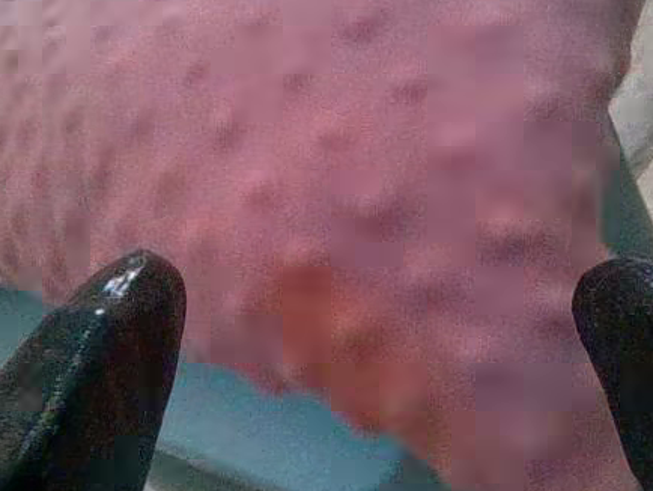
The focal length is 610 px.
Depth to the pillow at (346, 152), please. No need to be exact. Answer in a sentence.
Seen from the camera, the pillow at (346, 152) lies at a depth of 0.14 metres.
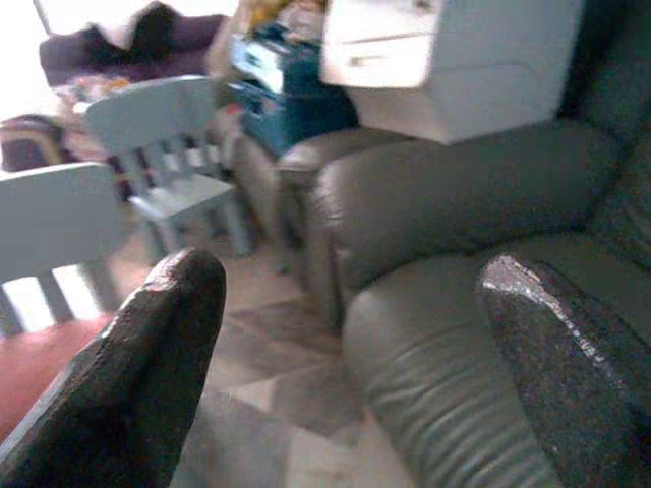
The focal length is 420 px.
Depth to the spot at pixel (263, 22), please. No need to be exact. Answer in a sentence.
Seen from the camera, the spot at pixel (263, 22) lies at a depth of 1.24 metres.
